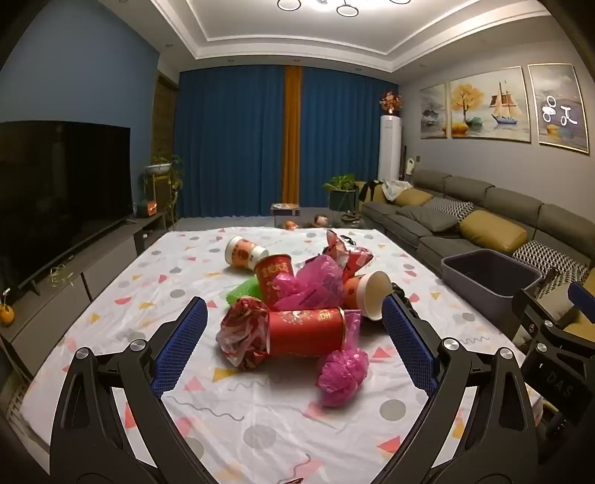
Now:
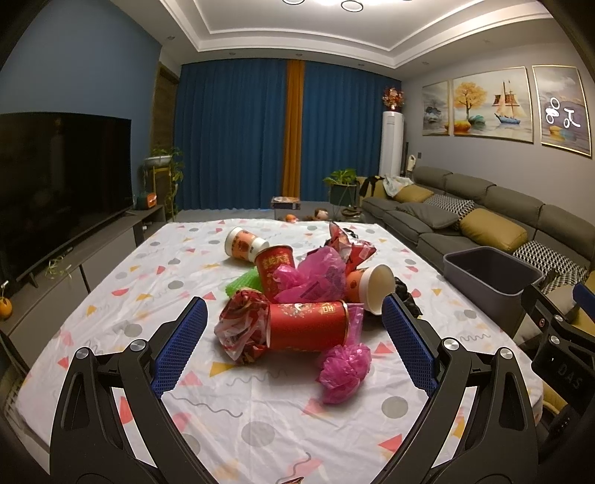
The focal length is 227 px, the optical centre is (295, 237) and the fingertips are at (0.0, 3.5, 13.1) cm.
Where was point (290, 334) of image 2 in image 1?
[290, 341]
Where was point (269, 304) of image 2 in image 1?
[269, 312]
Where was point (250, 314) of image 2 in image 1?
[250, 322]
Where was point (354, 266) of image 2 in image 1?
[352, 273]
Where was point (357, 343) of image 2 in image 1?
[354, 348]
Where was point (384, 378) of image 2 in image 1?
[383, 382]
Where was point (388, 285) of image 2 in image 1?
[385, 291]
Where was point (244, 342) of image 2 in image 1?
[245, 349]
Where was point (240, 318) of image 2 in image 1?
[241, 325]
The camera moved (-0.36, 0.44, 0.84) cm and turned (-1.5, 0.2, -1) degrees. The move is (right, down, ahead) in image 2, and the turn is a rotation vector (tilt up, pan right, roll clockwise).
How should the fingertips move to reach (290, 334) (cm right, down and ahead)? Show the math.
Match in image 1: (290, 341)
Lens distortion: small
Without the rotation = (290, 341) rotated by (1.5, -0.2, 1) degrees = (288, 334)
Parallax in x = 288 - 290 = -2 px, too small to triangulate
Estimated depth ≈ 23.6 cm
Right of the camera ≈ -0.5 cm
Down from the camera ≈ 10.8 cm
Offset = (right, down, depth) - fingertips = (-0.5, 10.8, 23.6) - (0.0, 3.5, 13.1) = (-0.5, 7.3, 10.5) cm
If I closed now, would that point be between the fingertips? no
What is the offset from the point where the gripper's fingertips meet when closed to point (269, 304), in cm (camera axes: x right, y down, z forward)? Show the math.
Match in image 1: (269, 312)
Lens distortion: small
Without the rotation = (269, 312) rotated by (1.5, -0.2, 1) degrees = (267, 305)
Parallax in x = 267 - 269 = -2 px, too small to triangulate
Estimated depth ≈ 26.3 cm
Right of the camera ≈ -3.1 cm
Down from the camera ≈ 8.1 cm
Offset = (right, down, depth) - fingertips = (-3.1, 8.1, 26.3) - (0.0, 3.5, 13.1) = (-3.1, 4.6, 13.2) cm
If I closed now, would that point be between the fingertips? no
